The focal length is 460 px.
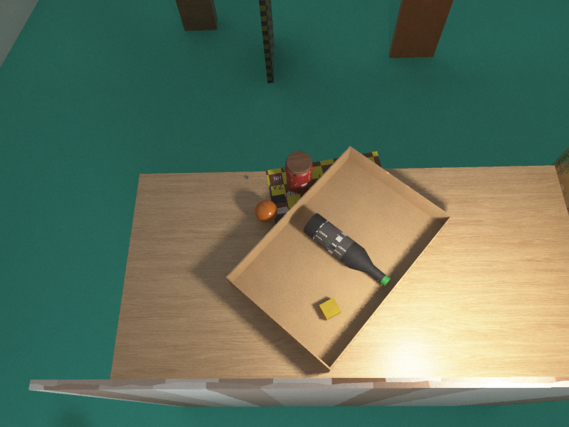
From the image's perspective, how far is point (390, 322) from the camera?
1.37 meters

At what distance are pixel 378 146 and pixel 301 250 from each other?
1.43m

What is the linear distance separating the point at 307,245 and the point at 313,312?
214 millimetres

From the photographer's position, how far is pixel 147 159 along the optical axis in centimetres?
273.5

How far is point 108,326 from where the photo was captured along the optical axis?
2.34 metres

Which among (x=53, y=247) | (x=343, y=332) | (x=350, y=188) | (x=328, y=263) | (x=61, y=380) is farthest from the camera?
(x=53, y=247)

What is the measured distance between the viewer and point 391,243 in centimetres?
147.2

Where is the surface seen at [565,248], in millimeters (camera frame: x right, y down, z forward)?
(884, 111, 1447)

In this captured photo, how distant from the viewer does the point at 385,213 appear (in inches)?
59.68

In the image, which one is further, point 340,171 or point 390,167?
point 390,167

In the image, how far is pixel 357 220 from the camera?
59.37 inches

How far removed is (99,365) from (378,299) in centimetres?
154.8

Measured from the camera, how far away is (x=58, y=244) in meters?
2.53

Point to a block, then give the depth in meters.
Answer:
(329, 309), 1.367 meters

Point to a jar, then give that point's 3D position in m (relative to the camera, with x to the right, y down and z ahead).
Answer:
(299, 171), at (0.045, -0.130, 1.431)

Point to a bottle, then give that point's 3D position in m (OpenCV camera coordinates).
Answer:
(342, 247), at (0.176, 0.103, 1.394)

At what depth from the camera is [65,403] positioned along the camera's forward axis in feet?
7.20

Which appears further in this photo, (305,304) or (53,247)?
(53,247)

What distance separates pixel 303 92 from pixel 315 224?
5.474 ft

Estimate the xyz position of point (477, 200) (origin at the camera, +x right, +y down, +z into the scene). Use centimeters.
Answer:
(64.2, -4.4, 152.6)
